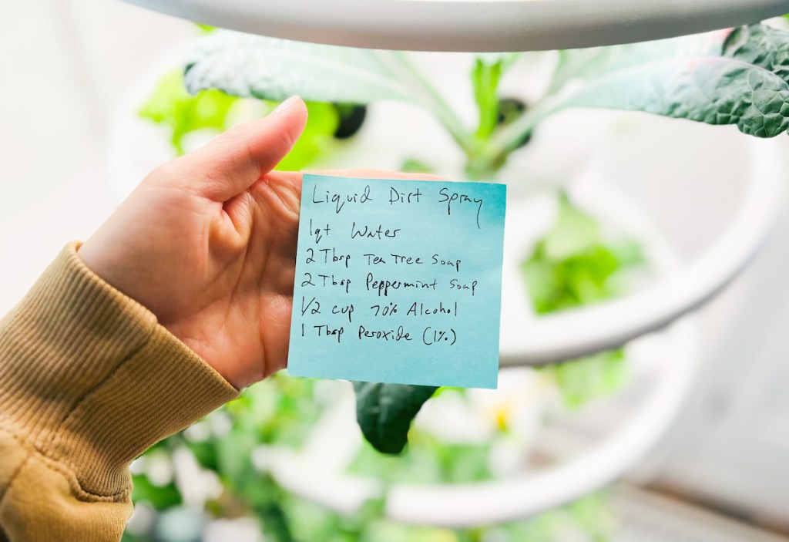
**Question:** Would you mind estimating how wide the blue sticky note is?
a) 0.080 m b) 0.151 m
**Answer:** a

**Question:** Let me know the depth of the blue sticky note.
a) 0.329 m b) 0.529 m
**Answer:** a

